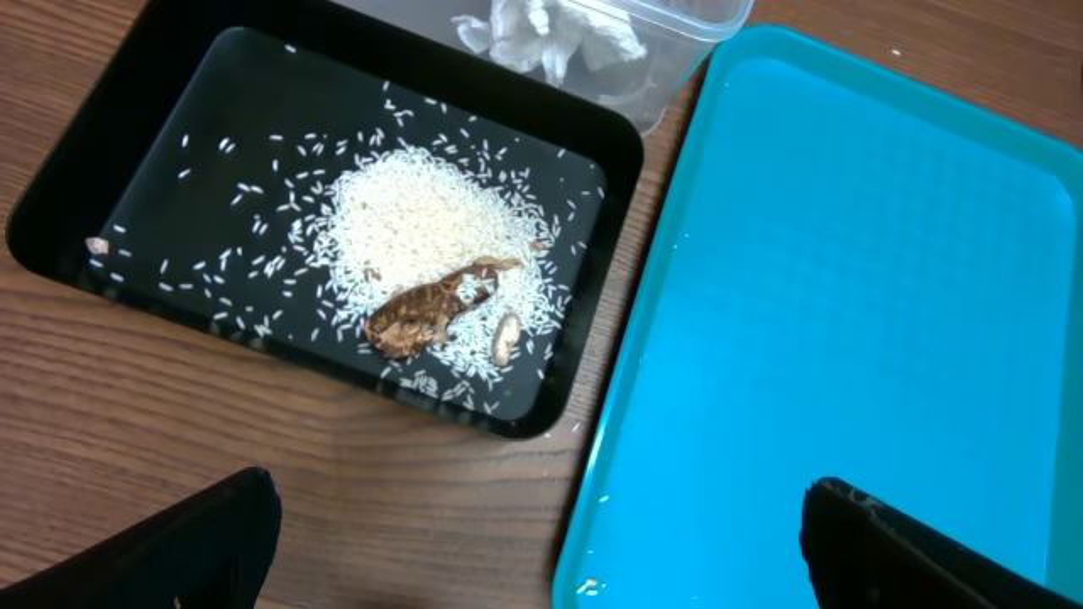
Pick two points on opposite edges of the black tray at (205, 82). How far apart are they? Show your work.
Real size ~ 26.9 cm
Opposite edges: (85, 103), (601, 285)
Size in pixels = sqrt((601 - 85)**2 + (285 - 103)**2) = 547 px
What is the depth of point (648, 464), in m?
0.30
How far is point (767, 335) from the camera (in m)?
0.33
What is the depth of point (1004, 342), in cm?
35.4
